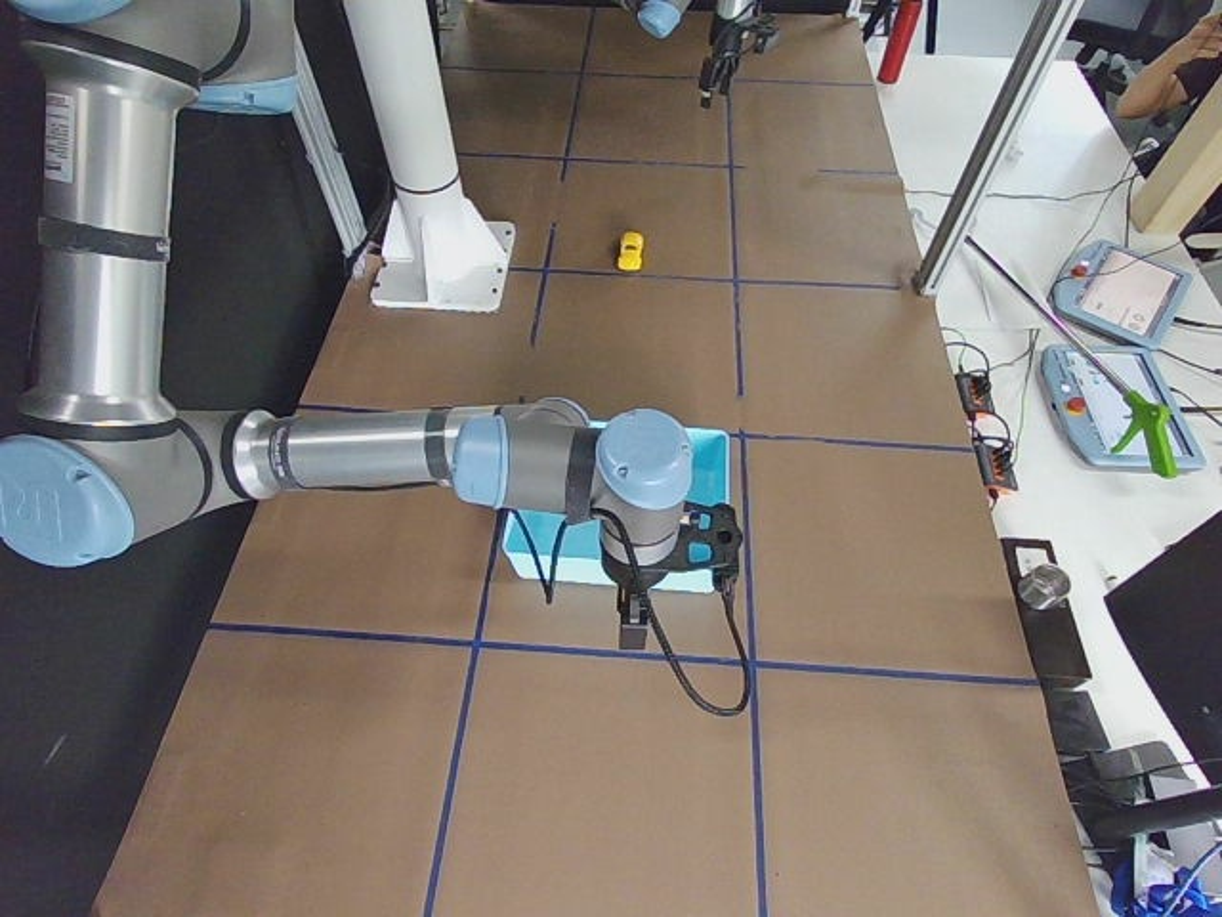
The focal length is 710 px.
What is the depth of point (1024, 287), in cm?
155.1
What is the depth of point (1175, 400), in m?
1.382
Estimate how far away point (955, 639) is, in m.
1.029
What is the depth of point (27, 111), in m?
0.731
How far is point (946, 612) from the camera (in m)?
1.055
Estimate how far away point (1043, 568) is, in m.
1.104
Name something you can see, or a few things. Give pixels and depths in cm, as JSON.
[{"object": "black box under cup", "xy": [1054, 644], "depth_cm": 106.0}, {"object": "black monitor edge", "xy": [1167, 614], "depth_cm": 90.5}, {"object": "green handled grabber tool", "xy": [1152, 417], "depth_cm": 124.2}, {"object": "small metal cup", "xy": [1045, 585], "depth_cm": 108.8}, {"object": "aluminium frame post", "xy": [993, 151], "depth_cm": 117.4}, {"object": "wooden board", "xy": [1186, 172], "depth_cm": 160.0}]
